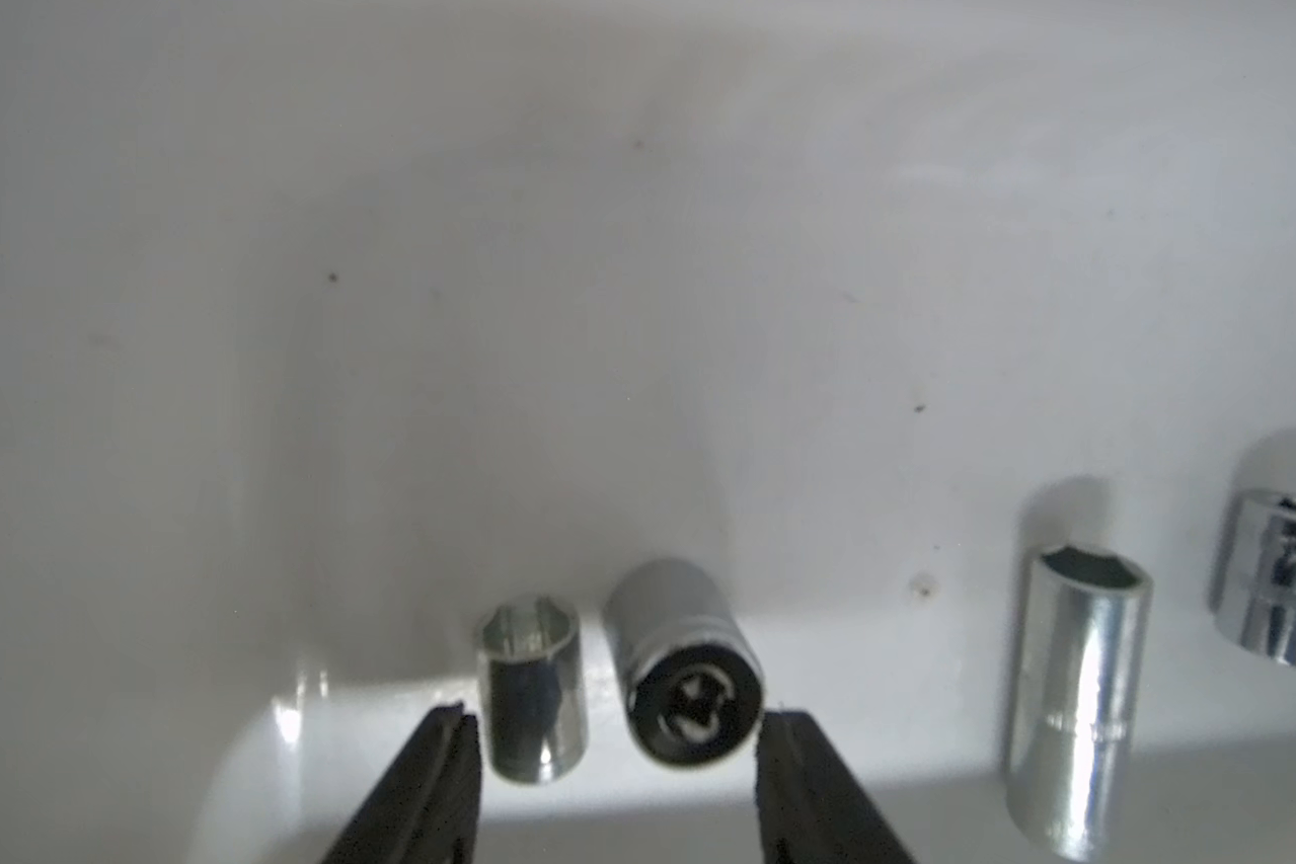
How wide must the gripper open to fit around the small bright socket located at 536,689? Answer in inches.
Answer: Around 0.6 inches, I'd say.
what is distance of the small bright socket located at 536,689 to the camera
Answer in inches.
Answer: Estimated at 3.7 inches.
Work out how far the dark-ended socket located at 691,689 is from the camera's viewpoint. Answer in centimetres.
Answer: That's 9.2 centimetres.
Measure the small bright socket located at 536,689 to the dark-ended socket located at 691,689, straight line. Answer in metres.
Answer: It's about 0.021 metres.
